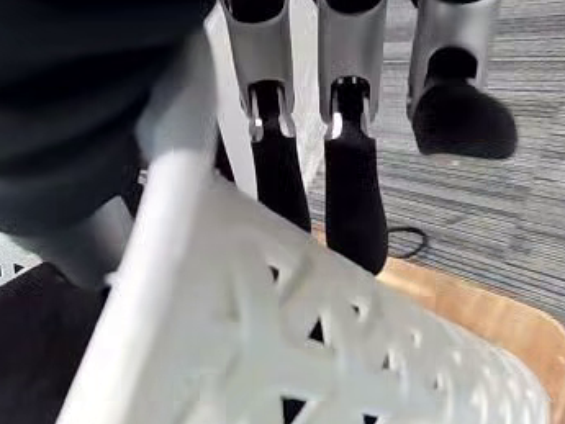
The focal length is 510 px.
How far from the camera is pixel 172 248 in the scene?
6.3 centimetres

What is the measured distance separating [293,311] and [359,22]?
7.8 cm

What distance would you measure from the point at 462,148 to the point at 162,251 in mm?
68

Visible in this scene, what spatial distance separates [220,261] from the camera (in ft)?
0.23

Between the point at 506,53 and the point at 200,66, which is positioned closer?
the point at 200,66

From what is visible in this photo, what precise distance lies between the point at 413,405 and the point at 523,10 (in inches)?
30.87

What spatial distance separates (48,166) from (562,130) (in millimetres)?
711

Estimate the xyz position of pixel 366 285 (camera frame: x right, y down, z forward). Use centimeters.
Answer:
(1.6, 1.4, 10.2)

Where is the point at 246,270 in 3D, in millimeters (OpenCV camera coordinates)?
(-5, 8, 74)

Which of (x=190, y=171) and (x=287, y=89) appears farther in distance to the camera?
(x=287, y=89)

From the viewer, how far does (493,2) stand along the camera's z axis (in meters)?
0.11

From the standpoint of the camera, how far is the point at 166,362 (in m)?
0.06

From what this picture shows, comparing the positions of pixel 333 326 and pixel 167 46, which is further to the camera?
pixel 333 326

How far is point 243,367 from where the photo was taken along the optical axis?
7.1cm

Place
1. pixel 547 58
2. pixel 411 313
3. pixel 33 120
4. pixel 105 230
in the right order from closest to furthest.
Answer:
pixel 33 120
pixel 105 230
pixel 411 313
pixel 547 58

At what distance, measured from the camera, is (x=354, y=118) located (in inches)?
5.67

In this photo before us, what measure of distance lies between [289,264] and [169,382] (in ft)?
0.09

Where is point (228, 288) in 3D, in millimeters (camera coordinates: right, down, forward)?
(-7, 10, 70)

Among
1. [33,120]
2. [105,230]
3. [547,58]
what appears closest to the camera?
[33,120]

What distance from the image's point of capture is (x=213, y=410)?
67 millimetres

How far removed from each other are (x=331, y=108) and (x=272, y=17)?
3.4 cm

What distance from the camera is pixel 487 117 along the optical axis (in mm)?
105

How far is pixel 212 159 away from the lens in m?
0.07
